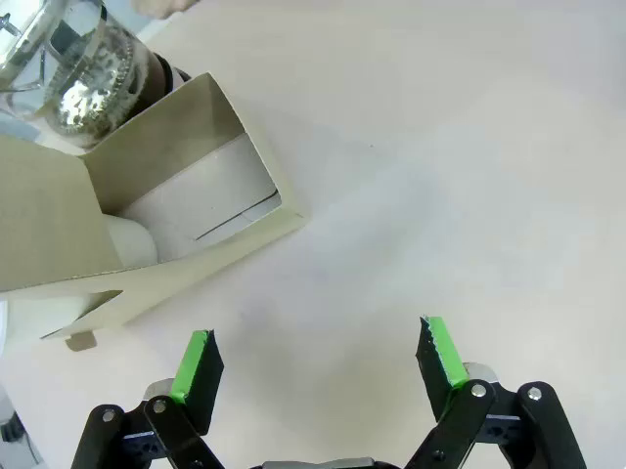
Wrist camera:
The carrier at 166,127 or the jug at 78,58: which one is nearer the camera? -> The jug
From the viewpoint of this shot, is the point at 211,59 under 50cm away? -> Yep
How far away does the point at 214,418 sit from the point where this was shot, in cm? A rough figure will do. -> About 24cm
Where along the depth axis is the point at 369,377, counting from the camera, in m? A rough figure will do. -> About 0.23m
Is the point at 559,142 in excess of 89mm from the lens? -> Yep
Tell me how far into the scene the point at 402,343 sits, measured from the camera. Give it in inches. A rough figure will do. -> About 9in
